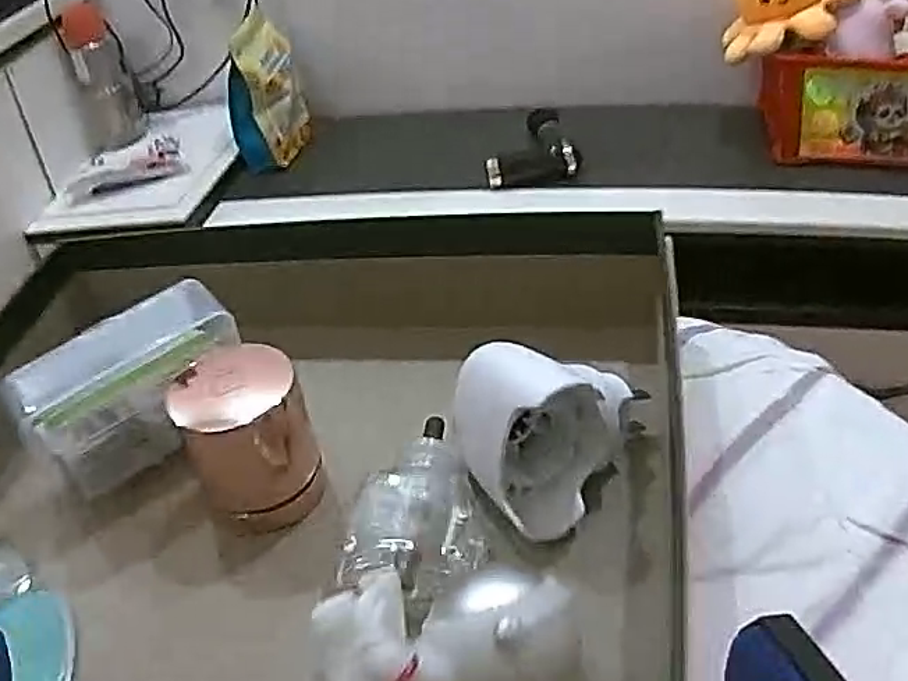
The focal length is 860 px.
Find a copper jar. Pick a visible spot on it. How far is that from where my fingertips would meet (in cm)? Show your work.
Where the fingertips would meet: pixel (368, 617), depth ≈ 12.9 cm
Copper jar: pixel (243, 414), depth ≈ 27.5 cm
Ahead = object depth − fingertip depth = 27.5 − 12.9 = 14.6 cm
Right of the fingertips ≈ -3.9 cm
Down from the fingertips ≈ -2.6 cm
Total distance = √(ahead² + right² + down²) = √(14.6² + (-3.9)² + (-2.6)²) = 15.3 cm
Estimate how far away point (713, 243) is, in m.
0.982
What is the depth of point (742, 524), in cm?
26.3
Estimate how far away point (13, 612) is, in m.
0.274
